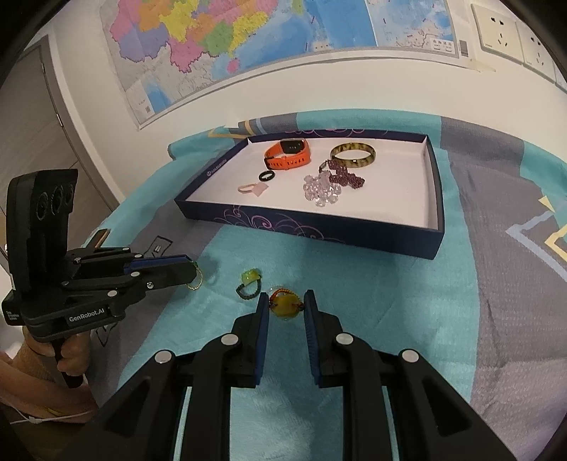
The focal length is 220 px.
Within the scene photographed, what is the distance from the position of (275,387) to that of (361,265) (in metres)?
0.11

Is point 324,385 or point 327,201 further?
point 327,201

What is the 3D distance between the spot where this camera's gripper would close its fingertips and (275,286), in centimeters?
3.9

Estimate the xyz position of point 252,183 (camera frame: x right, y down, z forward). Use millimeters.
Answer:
(-44, -84, 283)

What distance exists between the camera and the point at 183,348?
0.481 feet

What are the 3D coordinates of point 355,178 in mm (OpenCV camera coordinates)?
(76, -71, 216)

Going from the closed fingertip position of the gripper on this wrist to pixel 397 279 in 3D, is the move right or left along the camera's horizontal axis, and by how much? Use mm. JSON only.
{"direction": "right", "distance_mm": 80}

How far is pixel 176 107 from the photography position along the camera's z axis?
1.501 feet

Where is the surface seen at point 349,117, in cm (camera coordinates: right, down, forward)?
(10.8, -21.4, 30.5)

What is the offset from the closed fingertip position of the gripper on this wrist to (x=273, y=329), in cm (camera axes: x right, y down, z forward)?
(-0.9, 2.2, 1.3)

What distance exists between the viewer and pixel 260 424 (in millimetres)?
98

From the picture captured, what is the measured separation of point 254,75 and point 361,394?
473 mm

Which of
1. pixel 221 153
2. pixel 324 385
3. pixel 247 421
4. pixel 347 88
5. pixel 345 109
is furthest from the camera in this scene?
pixel 221 153

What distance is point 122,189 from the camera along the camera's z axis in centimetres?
107.9

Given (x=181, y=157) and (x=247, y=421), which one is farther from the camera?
(x=181, y=157)

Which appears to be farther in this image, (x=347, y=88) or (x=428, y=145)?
(x=347, y=88)

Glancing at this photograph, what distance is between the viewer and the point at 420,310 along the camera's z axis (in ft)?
0.39

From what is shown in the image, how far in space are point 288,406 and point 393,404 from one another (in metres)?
0.07

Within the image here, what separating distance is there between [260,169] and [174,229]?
150 mm

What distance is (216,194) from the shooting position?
287 mm

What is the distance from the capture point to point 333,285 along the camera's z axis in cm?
15.3

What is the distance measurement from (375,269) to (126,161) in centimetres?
114.8

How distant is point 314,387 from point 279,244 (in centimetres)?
12.3

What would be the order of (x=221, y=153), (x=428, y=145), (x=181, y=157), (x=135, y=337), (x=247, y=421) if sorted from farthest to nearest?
(x=181, y=157), (x=221, y=153), (x=428, y=145), (x=135, y=337), (x=247, y=421)

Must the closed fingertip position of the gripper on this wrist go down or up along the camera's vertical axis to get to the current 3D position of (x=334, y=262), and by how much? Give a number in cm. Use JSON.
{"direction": "up", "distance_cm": 2.3}

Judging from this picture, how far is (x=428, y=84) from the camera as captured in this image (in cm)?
20.9

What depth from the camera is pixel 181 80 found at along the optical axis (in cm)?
38.0
